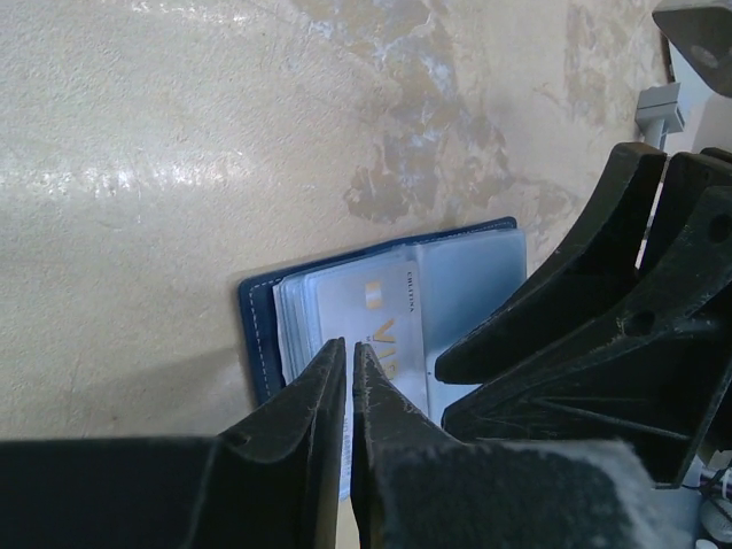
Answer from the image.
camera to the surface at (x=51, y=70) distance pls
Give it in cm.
12.0 centimeters
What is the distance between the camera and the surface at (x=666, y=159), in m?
0.155 meters
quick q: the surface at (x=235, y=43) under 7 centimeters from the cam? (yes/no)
no
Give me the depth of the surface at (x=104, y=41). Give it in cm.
12.8 centimeters
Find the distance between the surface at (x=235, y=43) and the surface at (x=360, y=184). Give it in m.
0.071 meters
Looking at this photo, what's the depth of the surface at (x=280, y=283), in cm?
16.2 centimeters
